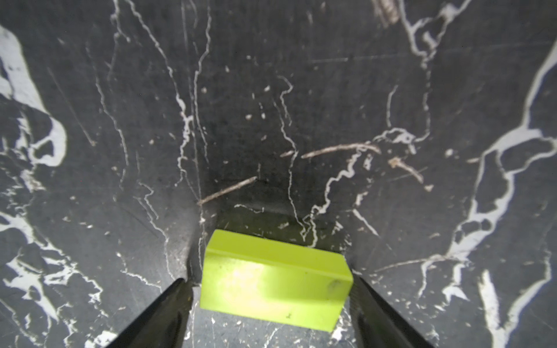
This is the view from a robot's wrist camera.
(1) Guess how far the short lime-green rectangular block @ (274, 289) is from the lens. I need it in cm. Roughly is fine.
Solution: About 8 cm
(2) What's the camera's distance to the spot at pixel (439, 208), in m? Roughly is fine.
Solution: About 0.08 m
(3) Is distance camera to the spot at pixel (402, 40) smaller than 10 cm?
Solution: Yep
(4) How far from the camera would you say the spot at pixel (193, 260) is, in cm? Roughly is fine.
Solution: About 9 cm
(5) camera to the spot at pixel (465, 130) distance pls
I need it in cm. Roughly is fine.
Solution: About 7 cm
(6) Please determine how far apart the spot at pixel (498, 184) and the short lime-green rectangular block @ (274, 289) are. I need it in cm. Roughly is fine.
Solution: About 10 cm
